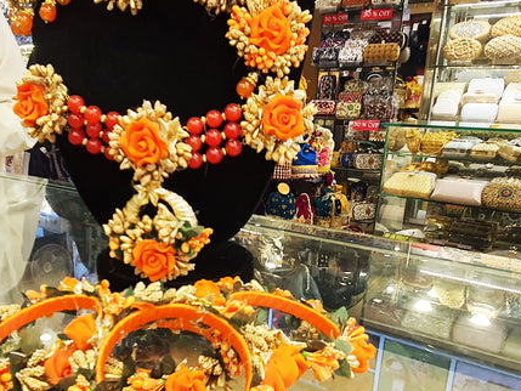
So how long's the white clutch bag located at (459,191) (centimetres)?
approximately 18.0 centimetres

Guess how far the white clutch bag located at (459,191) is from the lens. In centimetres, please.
approximately 222.4 centimetres

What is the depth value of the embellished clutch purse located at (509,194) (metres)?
approximately 2.122 metres

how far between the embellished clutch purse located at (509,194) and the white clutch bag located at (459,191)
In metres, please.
approximately 0.170 metres

